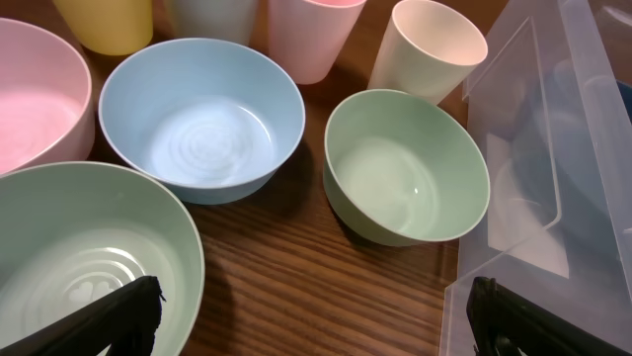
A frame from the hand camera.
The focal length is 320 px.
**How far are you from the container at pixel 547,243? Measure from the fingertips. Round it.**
0.11 metres

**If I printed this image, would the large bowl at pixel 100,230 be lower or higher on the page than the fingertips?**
higher

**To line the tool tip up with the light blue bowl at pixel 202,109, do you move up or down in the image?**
up

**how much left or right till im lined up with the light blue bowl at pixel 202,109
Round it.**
left: 0.09 metres

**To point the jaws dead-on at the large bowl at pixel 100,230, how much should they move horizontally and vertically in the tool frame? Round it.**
left: 0.12 metres and down: 0.04 metres

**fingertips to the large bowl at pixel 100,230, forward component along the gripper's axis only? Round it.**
0.08 metres

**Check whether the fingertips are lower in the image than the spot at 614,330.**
no

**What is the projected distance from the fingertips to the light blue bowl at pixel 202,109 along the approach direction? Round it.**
0.18 metres

